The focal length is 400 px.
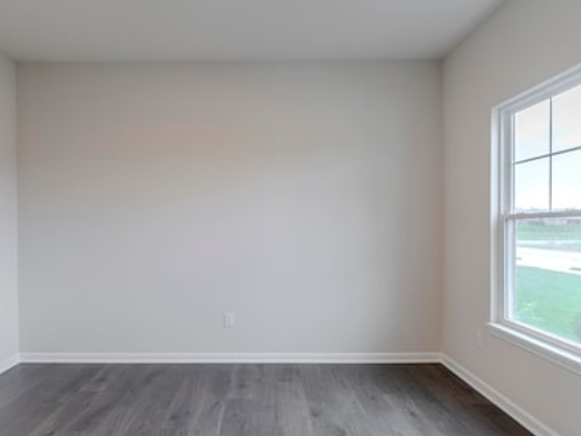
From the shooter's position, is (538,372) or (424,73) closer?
(538,372)

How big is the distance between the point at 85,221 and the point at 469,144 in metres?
3.29

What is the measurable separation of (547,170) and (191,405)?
8.97 feet

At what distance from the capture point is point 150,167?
11.4 ft

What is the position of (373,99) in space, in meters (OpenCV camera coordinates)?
(0.73, -1.06, 3.58)

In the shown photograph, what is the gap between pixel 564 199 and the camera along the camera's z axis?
7.83 feet

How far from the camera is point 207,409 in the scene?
8.60 ft

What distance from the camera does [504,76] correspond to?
2.70 meters

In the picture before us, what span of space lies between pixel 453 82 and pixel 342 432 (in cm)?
281

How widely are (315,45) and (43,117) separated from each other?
8.08 feet

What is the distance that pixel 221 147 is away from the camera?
3.49 meters

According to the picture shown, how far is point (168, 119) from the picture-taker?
11.4 feet

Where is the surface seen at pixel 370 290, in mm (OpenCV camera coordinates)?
(696, 640, 3585)

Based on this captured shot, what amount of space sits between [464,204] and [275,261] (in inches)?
63.9

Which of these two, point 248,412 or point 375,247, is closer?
point 248,412

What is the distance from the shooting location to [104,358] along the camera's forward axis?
3436mm

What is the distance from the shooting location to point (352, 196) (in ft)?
11.7

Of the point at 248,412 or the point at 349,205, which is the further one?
the point at 349,205

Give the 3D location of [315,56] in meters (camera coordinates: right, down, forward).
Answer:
(0.20, -1.40, 3.44)

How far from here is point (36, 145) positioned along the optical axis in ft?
11.1

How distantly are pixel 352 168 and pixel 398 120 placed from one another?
0.59 meters
